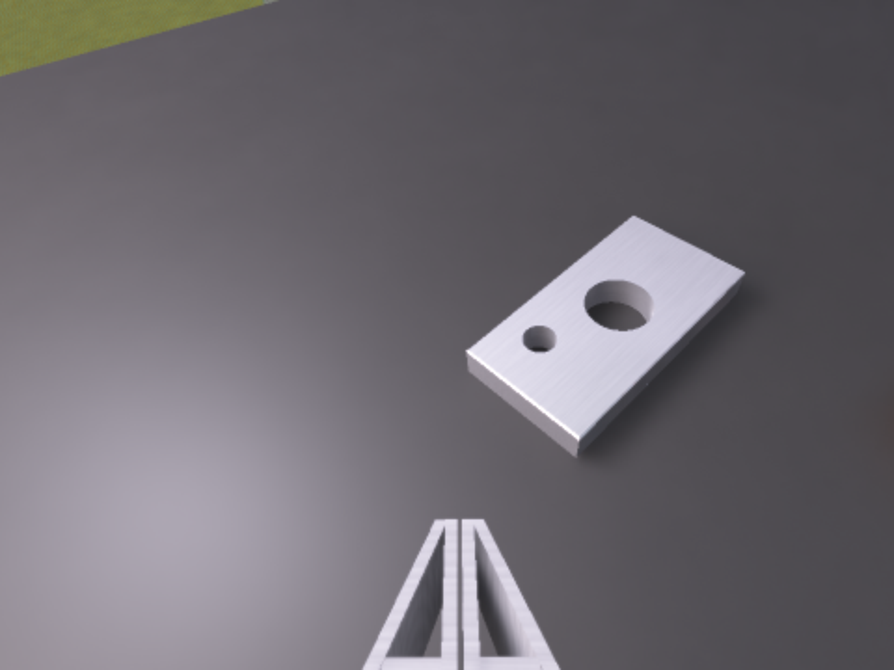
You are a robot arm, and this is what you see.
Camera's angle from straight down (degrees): 39°
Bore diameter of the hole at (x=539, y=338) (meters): 0.011 m
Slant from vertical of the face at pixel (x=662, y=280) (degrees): 90°
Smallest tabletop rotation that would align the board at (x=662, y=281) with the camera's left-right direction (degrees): 43°
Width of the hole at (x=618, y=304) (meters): 0.022 m
